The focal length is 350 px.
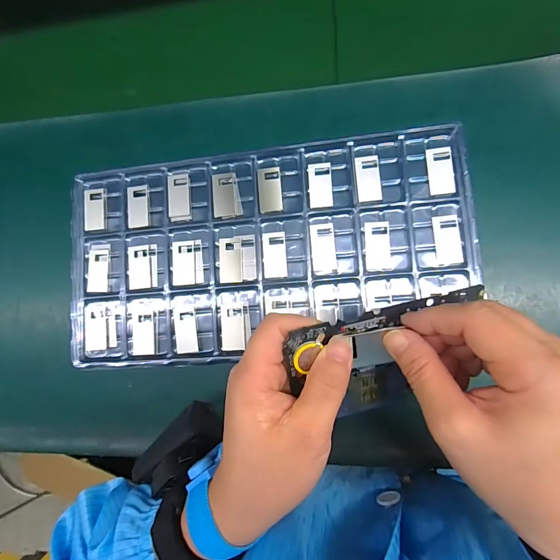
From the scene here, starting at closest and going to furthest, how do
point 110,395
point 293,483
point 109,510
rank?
point 293,483
point 109,510
point 110,395

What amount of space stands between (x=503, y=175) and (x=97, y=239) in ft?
1.333

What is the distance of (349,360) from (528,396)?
0.081 m

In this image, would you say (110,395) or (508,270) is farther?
(110,395)

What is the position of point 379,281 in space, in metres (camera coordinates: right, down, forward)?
(0.091, 0.002, 0.322)

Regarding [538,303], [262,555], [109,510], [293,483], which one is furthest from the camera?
[538,303]

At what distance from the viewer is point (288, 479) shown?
0.590ft

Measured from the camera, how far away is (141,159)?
37.2 cm

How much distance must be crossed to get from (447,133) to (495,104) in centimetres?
5.6

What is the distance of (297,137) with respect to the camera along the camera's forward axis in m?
0.372

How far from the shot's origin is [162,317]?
1.153ft

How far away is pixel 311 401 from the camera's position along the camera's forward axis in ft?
0.598

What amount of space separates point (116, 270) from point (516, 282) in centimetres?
38.0

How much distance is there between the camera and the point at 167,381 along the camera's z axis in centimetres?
33.7

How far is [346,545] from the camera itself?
235 mm

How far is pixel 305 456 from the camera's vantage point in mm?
178

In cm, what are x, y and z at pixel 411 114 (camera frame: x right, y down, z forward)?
(13.0, -16.4, 35.0)

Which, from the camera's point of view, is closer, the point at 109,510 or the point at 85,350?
the point at 109,510

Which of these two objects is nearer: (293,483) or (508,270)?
(293,483)

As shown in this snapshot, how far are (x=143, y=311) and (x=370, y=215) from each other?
0.240m

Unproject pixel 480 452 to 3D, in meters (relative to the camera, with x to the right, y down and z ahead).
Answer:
(0.088, 0.076, 0.154)

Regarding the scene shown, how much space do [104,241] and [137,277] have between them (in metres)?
0.056

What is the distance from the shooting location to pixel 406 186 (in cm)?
32.4
